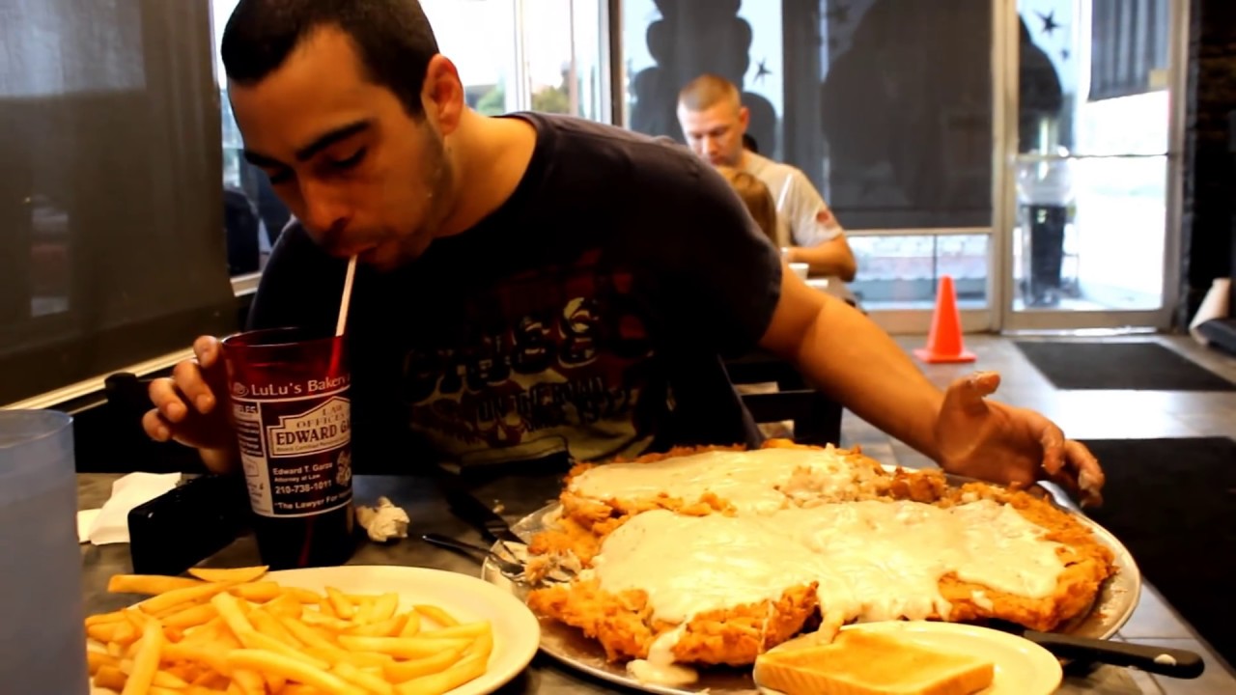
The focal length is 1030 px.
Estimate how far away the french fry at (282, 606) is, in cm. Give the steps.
Edges: (262, 605), (302, 610)
True size ≈ 3.4 cm
Size in pixels = √((302 − 262)² + (610 − 605)²) = 40 px
Distance from the camera = focal length × true size ÷ size in pixels = 1030 × 3.4 ÷ 40 = 87.5 cm
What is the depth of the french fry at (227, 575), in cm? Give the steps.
Edges: (188, 572), (268, 569)
True size ≈ 7.3 cm
Size in pixels = √((268 − 188)² + (572 − 569)²) = 80 px
Distance from the camera = focal length × true size ÷ size in pixels = 1030 × 7.3 ÷ 80 = 94.0 cm
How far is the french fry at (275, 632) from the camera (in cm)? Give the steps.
Edges: (248, 617), (301, 644)
True size ≈ 4.7 cm
Size in pixels = √((301 − 248)² + (644 − 617)²) = 59 px
Distance from the camera = focal length × true size ÷ size in pixels = 1030 × 4.7 ÷ 59 = 82.1 cm
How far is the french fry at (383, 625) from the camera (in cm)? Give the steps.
Edges: (349, 634), (408, 616)
True size ≈ 5.0 cm
Size in pixels = √((408 − 349)² + (634 − 616)²) = 62 px
Distance from the camera = focal length × true size ÷ size in pixels = 1030 × 5.0 ÷ 62 = 83.1 cm
